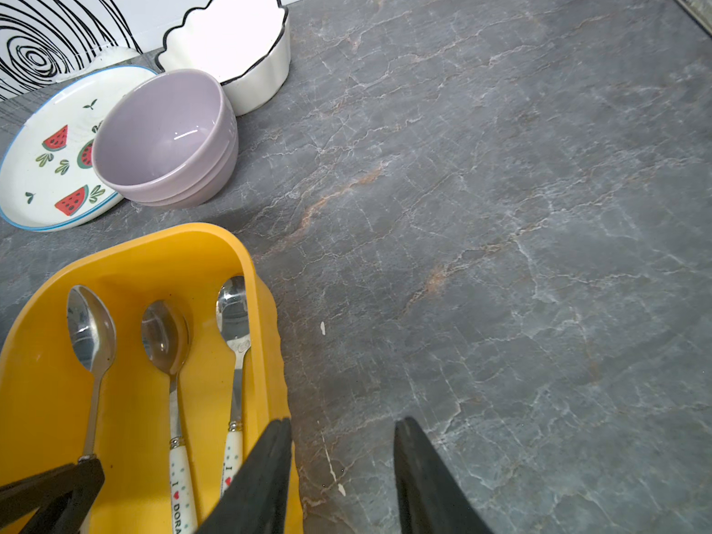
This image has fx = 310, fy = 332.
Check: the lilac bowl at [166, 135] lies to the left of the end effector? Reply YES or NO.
YES

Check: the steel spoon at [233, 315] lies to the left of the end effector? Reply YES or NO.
YES

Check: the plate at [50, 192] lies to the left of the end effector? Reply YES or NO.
YES

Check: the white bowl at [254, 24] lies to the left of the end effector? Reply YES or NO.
YES

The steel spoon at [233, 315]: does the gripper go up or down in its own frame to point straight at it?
In gripper coordinates, pointing straight at the steel spoon at [233, 315] requires the gripper to move down.

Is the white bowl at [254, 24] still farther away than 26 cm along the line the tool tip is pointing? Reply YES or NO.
YES

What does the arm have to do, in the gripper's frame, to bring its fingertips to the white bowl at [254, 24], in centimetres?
Using the gripper's own axes, the move from the fingertips to the white bowl at [254, 24] is 10.0 cm to the left, 15.3 cm up and 35.0 cm forward.

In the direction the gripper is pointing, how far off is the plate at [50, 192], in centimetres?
Moving straight along its axis, the tool tip reaches the level of the plate at [50, 192] after 25.5 cm.

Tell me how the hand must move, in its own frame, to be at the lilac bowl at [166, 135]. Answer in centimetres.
In the end effector's own frame, reaching the lilac bowl at [166, 135] takes a move of 16.3 cm to the left, 5.7 cm up and 23.4 cm forward.

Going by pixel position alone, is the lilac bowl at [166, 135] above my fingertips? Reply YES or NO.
YES.

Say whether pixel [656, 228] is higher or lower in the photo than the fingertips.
In the photo, pixel [656, 228] appears higher than the fingertips.

